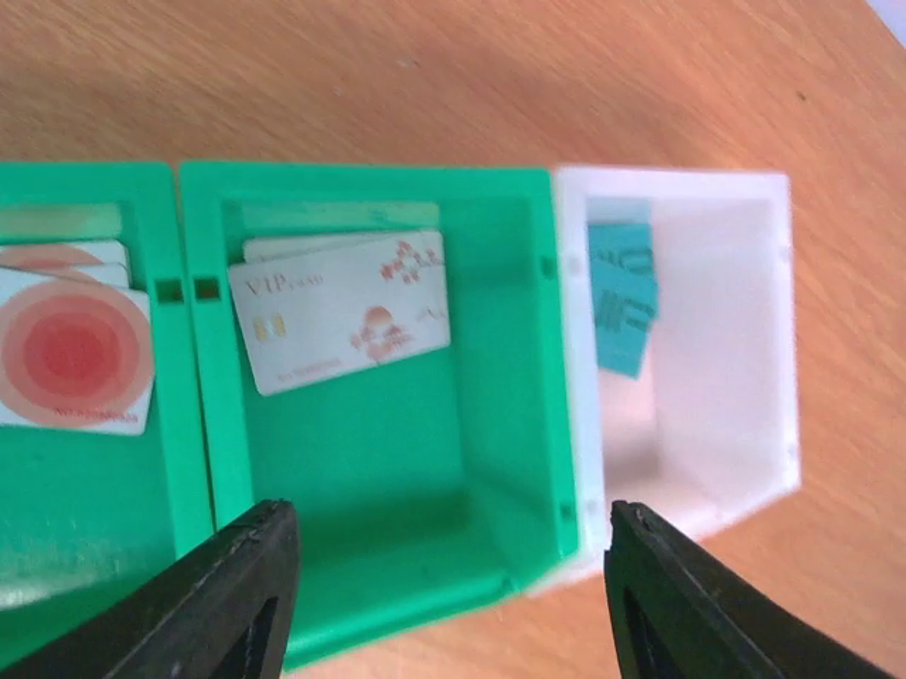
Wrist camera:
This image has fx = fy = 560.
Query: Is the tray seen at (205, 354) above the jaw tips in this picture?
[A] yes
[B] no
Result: [A]
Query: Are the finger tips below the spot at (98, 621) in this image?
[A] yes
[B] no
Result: [B]
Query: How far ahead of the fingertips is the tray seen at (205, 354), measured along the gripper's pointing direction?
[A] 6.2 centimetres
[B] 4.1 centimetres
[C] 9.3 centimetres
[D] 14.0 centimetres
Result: [A]
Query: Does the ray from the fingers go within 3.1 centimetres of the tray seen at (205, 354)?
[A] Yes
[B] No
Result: [B]
